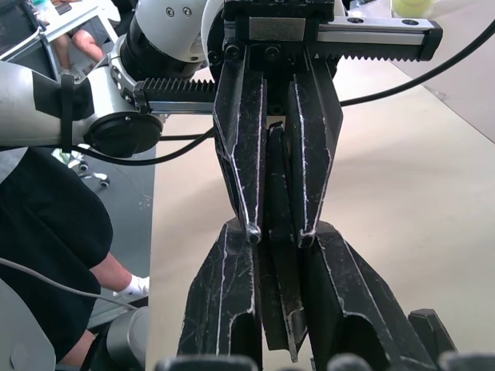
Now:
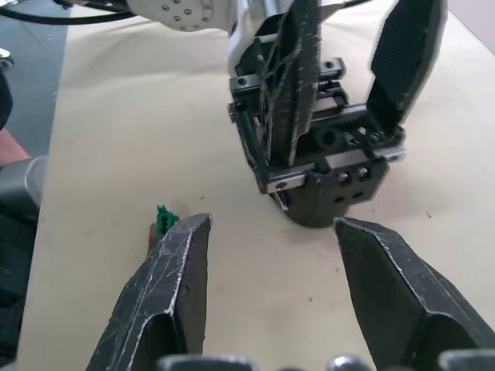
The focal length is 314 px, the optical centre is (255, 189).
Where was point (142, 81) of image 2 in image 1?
hidden
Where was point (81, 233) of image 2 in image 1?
out of view
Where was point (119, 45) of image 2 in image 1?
[195, 229]
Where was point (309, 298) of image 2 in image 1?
out of view
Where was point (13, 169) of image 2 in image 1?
[118, 325]
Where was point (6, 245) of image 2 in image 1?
out of view
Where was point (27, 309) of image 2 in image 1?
out of view
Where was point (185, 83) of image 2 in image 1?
hidden
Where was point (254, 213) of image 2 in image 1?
out of view
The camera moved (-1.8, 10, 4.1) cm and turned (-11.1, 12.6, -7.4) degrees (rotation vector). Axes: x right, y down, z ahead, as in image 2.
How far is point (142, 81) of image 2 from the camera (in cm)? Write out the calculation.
In image 1: hidden, so can't triangulate
Estimated depth ≈ 26.4 cm
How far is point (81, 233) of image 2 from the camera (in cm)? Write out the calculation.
In image 1: out of view, so can't triangulate
Estimated depth ≈ 18.9 cm
